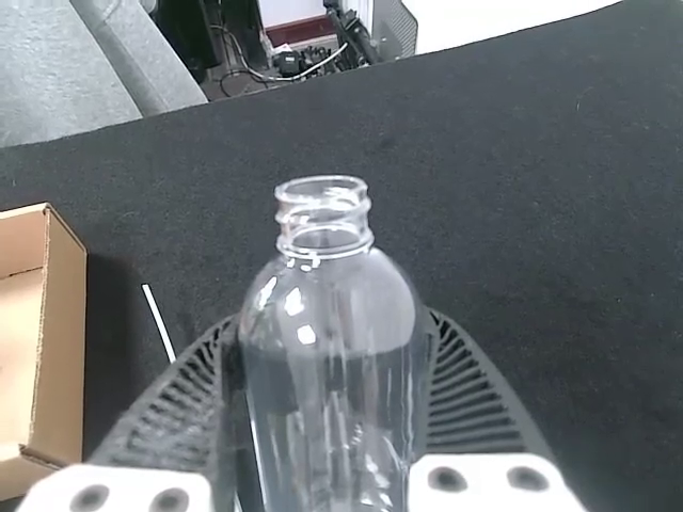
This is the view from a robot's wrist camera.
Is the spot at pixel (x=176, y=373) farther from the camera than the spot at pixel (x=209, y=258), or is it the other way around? spot at pixel (x=209, y=258)
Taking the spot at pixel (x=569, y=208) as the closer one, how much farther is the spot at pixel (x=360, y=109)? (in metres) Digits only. 0.075
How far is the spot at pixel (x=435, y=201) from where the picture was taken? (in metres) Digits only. 0.315
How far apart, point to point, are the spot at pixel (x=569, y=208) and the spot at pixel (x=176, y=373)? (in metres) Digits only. 0.268
